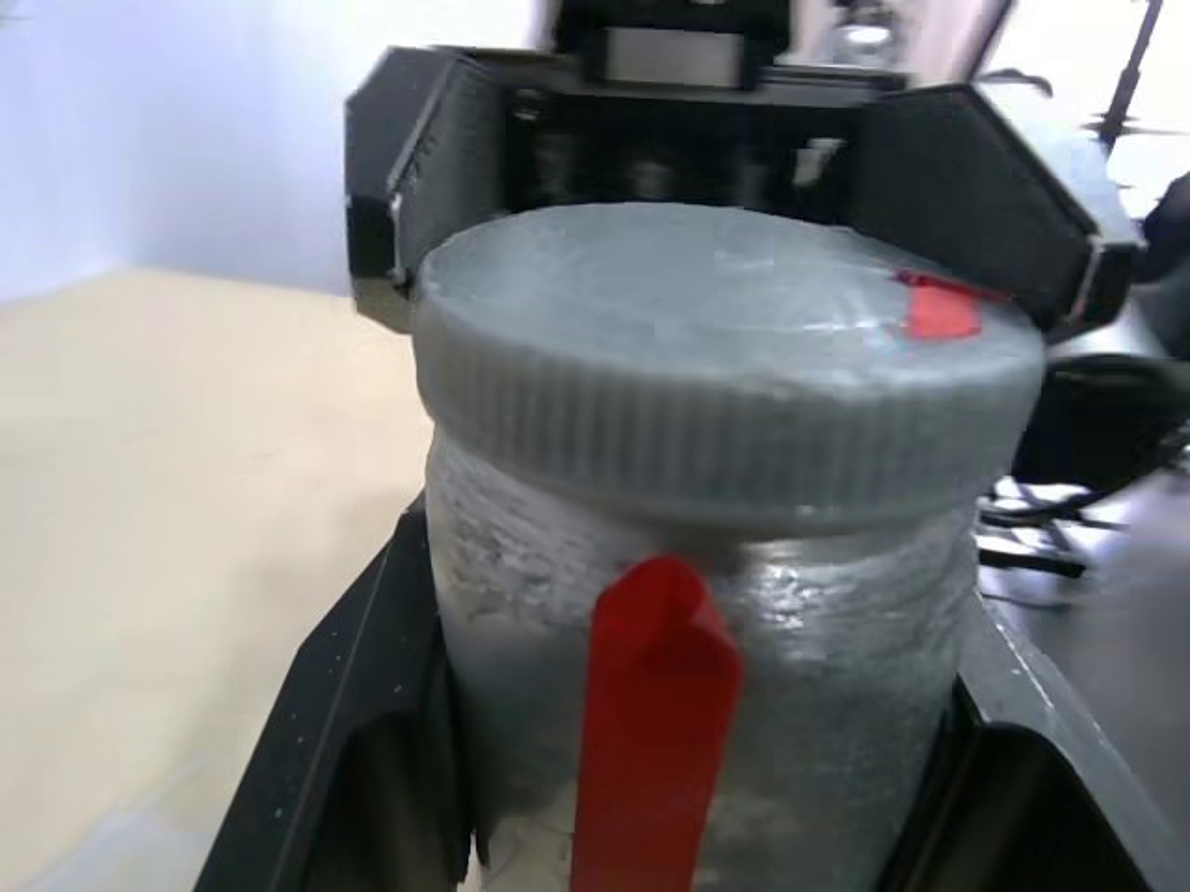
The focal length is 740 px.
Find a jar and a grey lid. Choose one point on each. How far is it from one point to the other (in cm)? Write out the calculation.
Jar: pixel (700, 385), depth ~ 5.5 cm
Grey lid: pixel (753, 391), depth ~ 5.5 cm
Difference in the image plane ~ 0.4 cm
Depth difference = 5.5 - 5.5 = 0.0 cm
Straight-line distance = sqrt(difference in the image plane**2 + depth difference**2) = sqrt(0.4**2 + 0.0**2) = 0.4 cm
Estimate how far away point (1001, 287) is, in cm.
6.9
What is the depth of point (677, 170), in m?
0.113
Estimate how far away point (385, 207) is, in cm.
6.3
